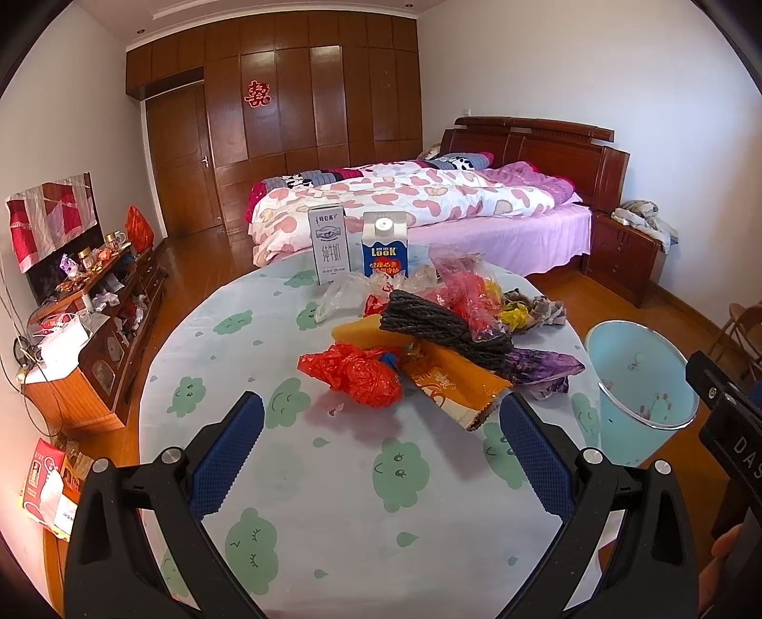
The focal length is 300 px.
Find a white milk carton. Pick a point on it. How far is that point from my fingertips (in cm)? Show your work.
Where the fingertips would meet: pixel (380, 389), depth ≈ 13.1 cm
White milk carton: pixel (329, 244), depth ≈ 45.4 cm
Ahead = object depth − fingertip depth = 45.4 − 13.1 = 32.3 cm
Right of the fingertips ≈ -8.2 cm
Down from the fingertips ≈ -14.4 cm
Distance = √(ahead² + right² + down²) = √(32.3² + (-8.2)² + (-14.4)²) = 36.3 cm
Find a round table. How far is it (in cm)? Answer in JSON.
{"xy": [334, 476], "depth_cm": 20.8}
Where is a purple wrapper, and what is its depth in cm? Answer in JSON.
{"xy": [548, 369], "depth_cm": 24.3}
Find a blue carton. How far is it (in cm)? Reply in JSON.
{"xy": [385, 245], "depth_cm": 46.0}
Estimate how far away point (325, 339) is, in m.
0.366
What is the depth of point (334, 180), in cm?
176.3
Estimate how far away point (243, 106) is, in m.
2.387
